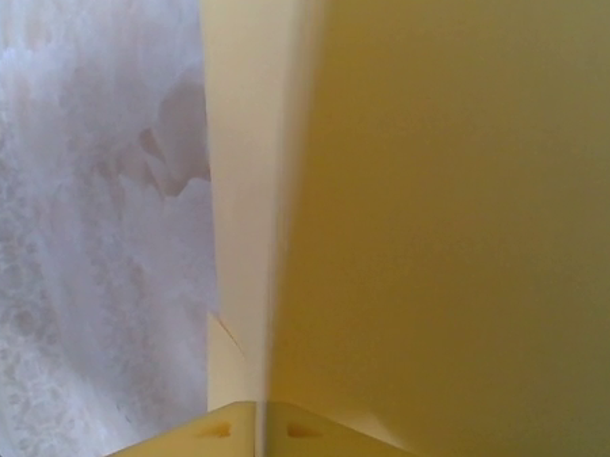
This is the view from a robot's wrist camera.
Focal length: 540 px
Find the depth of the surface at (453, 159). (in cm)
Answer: 7.9 centimeters
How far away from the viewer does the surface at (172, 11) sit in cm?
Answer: 12.6 centimeters
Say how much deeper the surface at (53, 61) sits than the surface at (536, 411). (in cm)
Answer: 11.5 centimeters
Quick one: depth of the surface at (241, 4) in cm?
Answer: 10.6 centimeters
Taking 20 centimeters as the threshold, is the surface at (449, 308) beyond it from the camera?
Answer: No
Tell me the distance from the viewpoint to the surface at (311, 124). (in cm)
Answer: 9.8 centimeters
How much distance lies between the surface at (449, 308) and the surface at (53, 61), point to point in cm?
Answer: 17.6 centimeters
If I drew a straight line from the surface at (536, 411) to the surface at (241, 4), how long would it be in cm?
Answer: 8.9 centimeters
